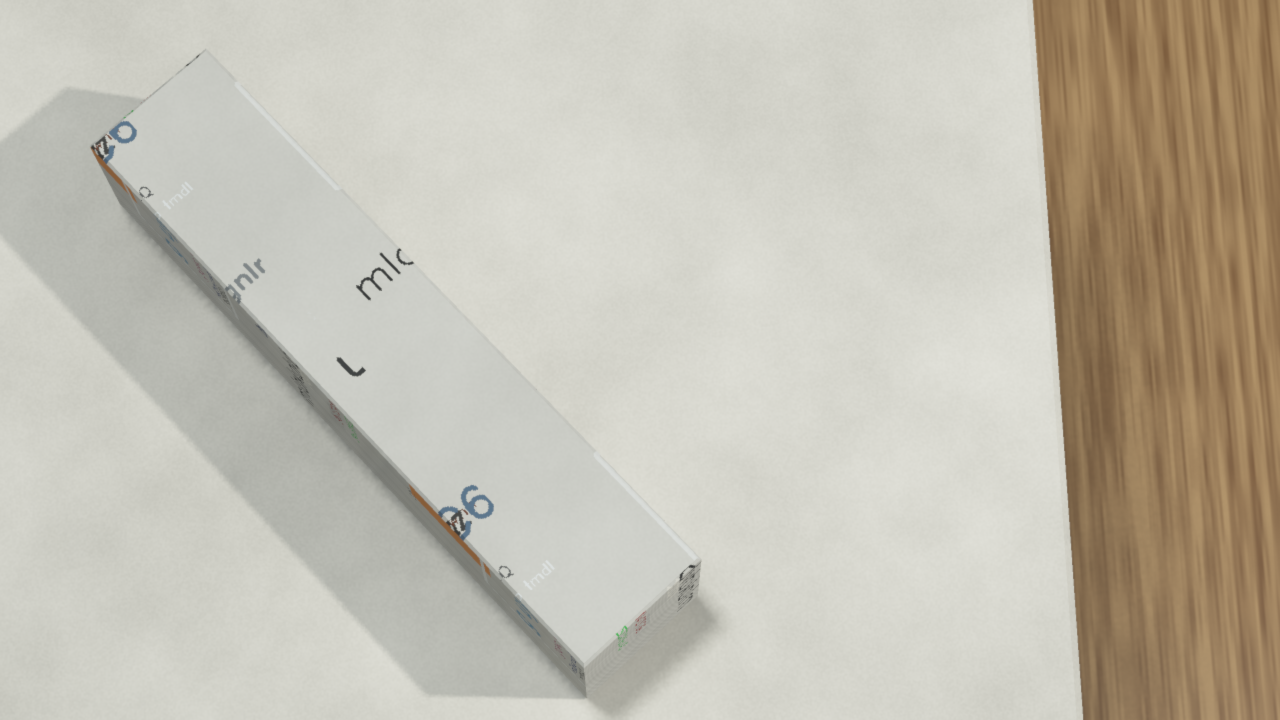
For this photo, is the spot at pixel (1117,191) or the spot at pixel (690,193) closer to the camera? spot at pixel (690,193)
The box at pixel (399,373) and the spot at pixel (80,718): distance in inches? 4.9
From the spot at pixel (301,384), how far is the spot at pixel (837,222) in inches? 6.0
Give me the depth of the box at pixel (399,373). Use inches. 27.4
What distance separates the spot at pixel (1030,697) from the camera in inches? 28.3
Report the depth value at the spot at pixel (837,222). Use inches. 29.8
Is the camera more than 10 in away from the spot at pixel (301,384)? yep
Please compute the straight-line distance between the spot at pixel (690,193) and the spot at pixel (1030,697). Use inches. 6.4
